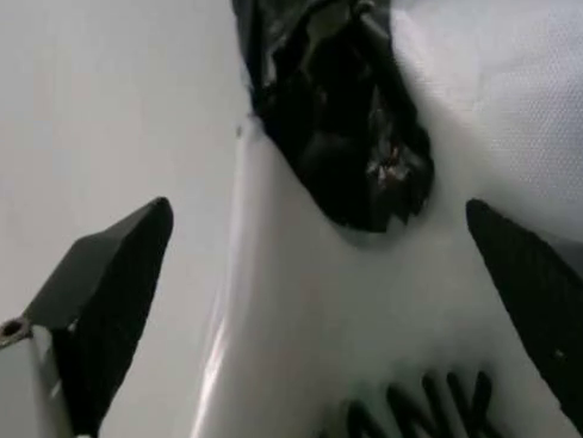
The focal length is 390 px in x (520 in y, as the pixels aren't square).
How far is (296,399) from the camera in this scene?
0.564 feet

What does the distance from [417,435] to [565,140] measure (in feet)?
0.359

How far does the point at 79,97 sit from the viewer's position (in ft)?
0.811

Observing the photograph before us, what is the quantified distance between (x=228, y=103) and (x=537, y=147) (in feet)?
0.443

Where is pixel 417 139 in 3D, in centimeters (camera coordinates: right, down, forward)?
(4.3, -2.1, 13.5)

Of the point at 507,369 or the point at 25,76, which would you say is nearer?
the point at 507,369

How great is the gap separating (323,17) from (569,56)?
7.3cm

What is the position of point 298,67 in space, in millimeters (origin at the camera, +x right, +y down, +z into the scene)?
(2, -43, 145)

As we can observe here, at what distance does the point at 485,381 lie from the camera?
149 millimetres

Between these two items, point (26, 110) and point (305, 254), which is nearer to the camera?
point (305, 254)

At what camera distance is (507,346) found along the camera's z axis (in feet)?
0.463

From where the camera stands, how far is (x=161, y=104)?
21.5 cm

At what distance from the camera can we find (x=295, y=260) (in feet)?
0.553

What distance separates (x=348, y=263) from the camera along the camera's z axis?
0.559ft

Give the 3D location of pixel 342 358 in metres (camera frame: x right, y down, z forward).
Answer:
(0.023, 0.048, 0.179)

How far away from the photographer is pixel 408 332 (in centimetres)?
16.7

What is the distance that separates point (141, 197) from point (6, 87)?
150 mm

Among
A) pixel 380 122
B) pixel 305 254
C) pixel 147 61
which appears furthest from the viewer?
pixel 147 61

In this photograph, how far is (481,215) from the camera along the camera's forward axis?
0.114 m

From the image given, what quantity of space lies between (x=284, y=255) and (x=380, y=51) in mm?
73

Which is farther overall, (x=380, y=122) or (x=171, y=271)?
(x=171, y=271)

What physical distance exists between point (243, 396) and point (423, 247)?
8.5cm

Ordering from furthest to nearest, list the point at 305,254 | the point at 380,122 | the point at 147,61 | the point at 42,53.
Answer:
1. the point at 42,53
2. the point at 147,61
3. the point at 305,254
4. the point at 380,122
